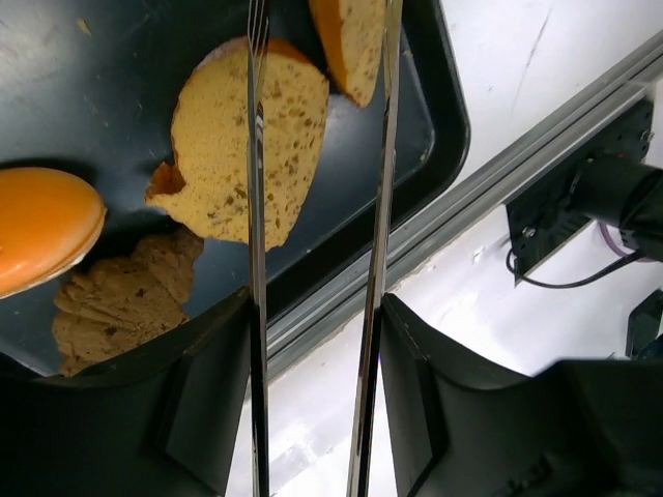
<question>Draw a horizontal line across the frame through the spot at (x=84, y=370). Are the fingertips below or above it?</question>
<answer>Above.</answer>
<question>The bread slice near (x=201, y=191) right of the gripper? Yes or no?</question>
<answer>No.</answer>
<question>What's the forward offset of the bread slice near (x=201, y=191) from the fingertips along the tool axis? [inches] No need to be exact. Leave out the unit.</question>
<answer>3</answer>
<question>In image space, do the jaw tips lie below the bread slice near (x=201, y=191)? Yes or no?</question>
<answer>Yes.</answer>
